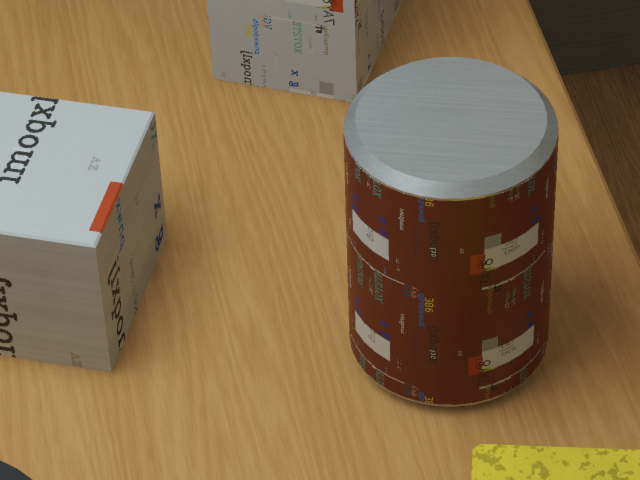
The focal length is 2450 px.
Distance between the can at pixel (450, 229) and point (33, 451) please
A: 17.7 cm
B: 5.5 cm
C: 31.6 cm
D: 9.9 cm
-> A
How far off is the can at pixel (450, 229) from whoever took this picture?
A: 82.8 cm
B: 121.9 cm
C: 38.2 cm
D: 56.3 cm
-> A
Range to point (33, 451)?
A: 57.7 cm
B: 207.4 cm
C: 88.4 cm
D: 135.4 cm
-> C
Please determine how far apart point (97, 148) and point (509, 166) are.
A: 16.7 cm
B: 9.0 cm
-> A
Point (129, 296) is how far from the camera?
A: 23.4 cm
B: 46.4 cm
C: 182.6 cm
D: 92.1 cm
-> D
